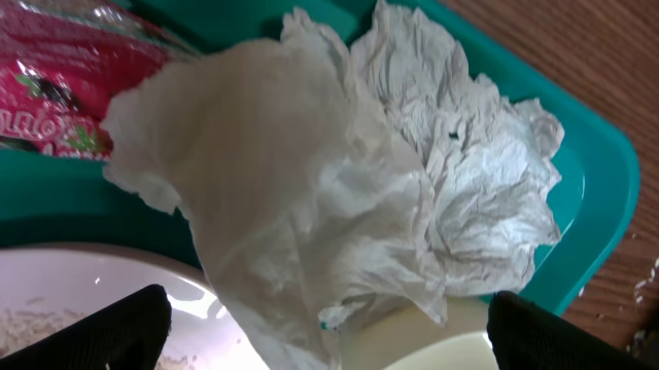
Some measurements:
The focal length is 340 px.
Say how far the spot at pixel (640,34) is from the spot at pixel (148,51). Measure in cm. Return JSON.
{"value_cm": 20}

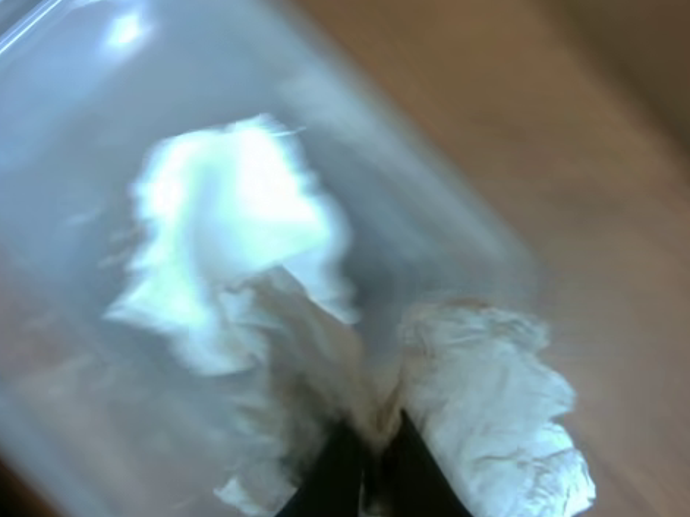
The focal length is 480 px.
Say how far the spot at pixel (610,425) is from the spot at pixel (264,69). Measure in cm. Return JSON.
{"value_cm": 31}

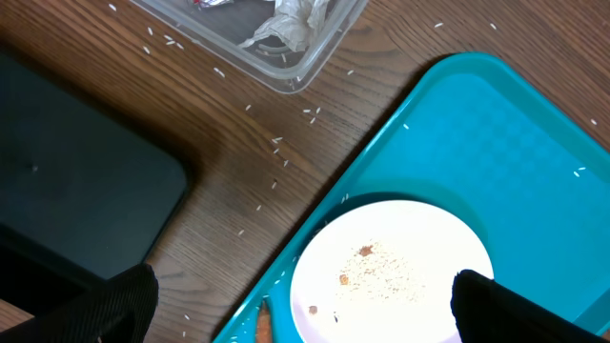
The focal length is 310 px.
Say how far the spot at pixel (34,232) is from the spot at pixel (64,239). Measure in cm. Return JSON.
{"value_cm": 3}

